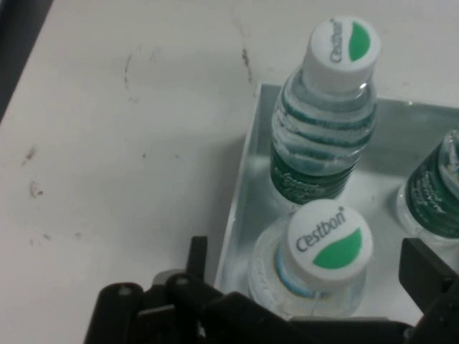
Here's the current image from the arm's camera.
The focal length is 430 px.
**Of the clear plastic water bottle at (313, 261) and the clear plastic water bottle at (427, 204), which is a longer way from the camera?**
the clear plastic water bottle at (427, 204)

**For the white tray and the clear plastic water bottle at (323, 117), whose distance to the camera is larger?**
the white tray

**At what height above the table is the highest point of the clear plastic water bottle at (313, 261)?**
~19 cm

